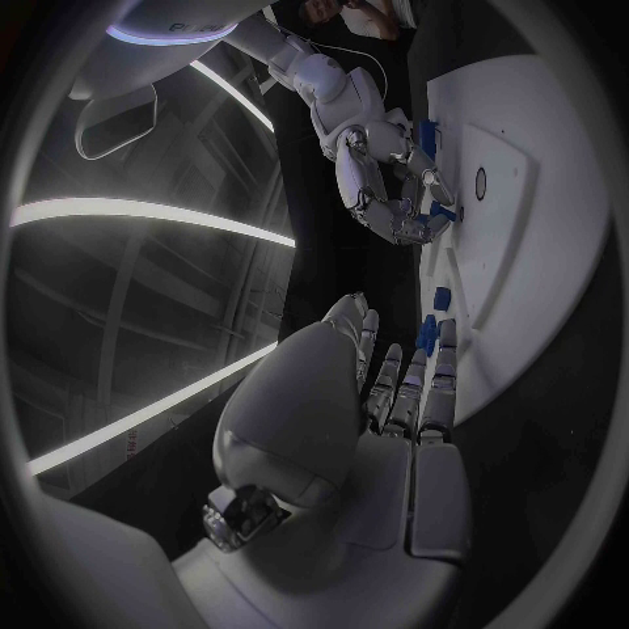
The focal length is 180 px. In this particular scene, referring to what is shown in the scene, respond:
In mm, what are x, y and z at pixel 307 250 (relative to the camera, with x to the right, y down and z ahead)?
(-96, -550, 1828)

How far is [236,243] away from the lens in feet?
8.008

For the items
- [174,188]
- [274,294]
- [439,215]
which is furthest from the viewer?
[274,294]

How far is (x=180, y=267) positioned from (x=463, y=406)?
248.4 cm

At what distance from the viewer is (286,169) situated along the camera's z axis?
1.397 m

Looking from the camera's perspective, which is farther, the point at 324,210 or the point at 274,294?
the point at 274,294

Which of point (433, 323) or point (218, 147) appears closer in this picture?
point (433, 323)

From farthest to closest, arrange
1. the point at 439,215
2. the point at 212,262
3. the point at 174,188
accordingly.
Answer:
the point at 212,262 > the point at 174,188 > the point at 439,215

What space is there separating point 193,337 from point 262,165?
2.511 metres

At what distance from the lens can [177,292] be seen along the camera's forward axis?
176.1 centimetres

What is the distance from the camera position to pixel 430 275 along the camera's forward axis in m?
0.277

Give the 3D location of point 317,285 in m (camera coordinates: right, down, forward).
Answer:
(0.015, -0.244, 1.751)

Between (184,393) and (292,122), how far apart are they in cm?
204.5

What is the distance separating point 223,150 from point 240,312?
1.985 m

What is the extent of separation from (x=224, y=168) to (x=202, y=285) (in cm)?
139.7

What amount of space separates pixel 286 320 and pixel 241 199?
1800 mm

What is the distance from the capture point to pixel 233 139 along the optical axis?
6.591ft

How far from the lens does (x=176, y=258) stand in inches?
66.17

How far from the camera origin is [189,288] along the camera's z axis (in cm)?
190.0

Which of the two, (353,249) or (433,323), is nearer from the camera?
(433,323)

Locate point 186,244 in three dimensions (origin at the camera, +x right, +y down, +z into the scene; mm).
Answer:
(-1606, -705, 1770)

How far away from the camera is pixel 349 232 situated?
1.522 meters

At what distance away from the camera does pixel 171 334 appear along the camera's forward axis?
173.7 centimetres
